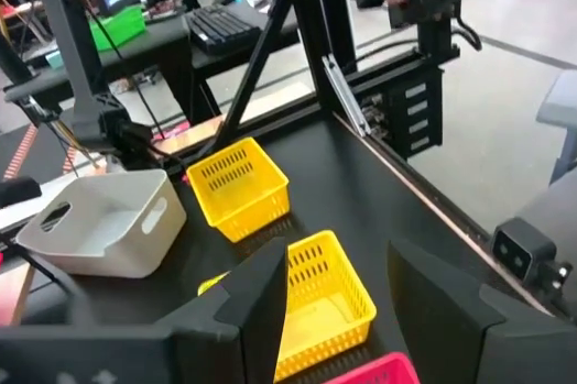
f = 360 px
Relative to the gripper, the white basket at pixel 120,251 is on the left.
For the fingertips to be even with the white basket at pixel 120,251, the arm must advance twenty-nine centimetres.
Before approaching the pink basket at pixel 384,369, the arm must first move five centimetres to the right and sixteen centimetres down.
Counting only the direction the gripper points, the yellow basket at pixel 330,308 is ahead of the jaw tips by twenty-two centimetres.
